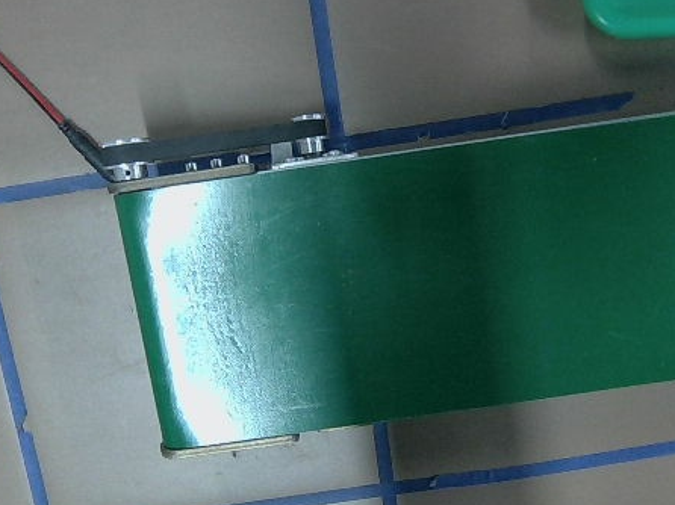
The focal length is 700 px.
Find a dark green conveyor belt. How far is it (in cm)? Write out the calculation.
Position in the image: (615, 254)
Edge pixels: (458, 145), (494, 404)
Apparent size = sqrt((494 - 458)^2 + (404 - 145)^2) = 261 px
Physical size: about 14.7 cm
Distance = focal length * physical size / apparent size = 700 * 14.7 / 261 = 39.4 cm
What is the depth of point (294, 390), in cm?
39.9
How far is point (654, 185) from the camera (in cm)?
37.8
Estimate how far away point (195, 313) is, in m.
0.390
